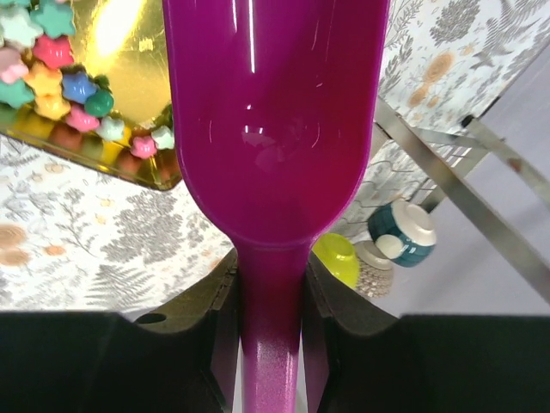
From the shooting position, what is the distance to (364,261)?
585mm

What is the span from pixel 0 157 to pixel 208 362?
1.033ft

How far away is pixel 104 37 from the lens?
241mm

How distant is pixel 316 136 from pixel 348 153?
0.44 inches

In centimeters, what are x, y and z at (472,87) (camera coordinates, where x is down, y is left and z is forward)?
(-17.6, -28.2, 47.9)

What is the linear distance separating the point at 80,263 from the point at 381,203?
0.506 m

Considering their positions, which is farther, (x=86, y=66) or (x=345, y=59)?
(x=86, y=66)

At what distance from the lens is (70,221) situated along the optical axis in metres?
0.364

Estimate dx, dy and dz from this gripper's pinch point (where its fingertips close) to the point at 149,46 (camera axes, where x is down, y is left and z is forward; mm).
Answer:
(-145, 96, 108)

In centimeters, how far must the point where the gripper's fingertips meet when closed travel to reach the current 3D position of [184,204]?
29.2

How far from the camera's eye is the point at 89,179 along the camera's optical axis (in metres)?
0.332

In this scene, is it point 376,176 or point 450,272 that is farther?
point 450,272

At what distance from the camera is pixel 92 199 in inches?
13.89

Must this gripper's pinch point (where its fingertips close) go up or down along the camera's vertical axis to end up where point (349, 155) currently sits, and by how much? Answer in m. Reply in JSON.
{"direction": "up", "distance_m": 0.036}

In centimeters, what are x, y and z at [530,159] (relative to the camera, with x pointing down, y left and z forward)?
(-7.9, -39.8, 52.1)

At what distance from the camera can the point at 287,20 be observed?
8.9cm

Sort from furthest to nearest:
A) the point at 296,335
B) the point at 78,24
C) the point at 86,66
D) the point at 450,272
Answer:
1. the point at 450,272
2. the point at 86,66
3. the point at 78,24
4. the point at 296,335

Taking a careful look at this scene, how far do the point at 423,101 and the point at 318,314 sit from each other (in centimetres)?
45.9

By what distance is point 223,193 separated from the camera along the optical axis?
0.103m

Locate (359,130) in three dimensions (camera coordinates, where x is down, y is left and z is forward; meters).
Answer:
(-0.024, -0.025, 0.101)

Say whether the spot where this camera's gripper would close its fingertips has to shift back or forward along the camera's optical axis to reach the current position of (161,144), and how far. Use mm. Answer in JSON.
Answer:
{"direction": "forward", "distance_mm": 162}

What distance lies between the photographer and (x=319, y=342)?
0.072 m

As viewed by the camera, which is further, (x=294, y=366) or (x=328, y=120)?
(x=294, y=366)

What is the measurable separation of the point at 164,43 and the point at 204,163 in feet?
0.677

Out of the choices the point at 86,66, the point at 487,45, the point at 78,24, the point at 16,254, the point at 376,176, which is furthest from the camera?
the point at 376,176

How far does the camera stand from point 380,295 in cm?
59.1

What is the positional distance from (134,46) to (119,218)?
206 millimetres
